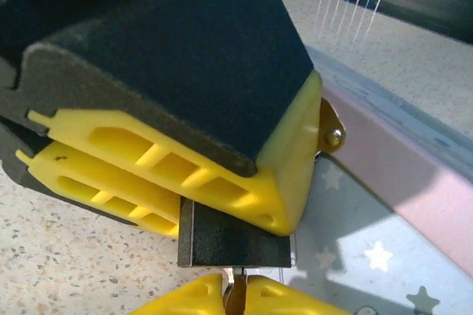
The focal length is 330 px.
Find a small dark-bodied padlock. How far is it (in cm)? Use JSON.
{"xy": [231, 242], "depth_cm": 8.2}
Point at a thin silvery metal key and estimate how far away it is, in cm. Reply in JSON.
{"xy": [234, 280], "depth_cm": 8.7}
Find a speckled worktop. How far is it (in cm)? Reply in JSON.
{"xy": [46, 286], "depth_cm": 16.1}
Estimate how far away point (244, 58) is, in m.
0.06
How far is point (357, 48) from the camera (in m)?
0.42
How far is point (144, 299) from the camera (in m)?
0.16
